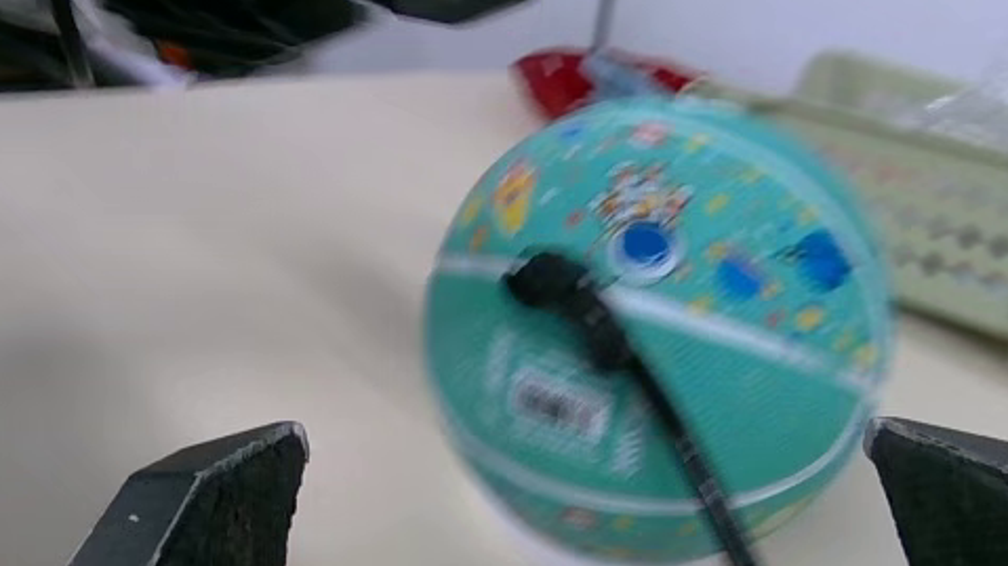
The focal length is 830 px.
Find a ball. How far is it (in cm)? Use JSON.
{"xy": [733, 255], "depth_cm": 24.3}
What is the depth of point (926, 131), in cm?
47.3
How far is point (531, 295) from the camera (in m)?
0.23
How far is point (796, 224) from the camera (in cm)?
24.9
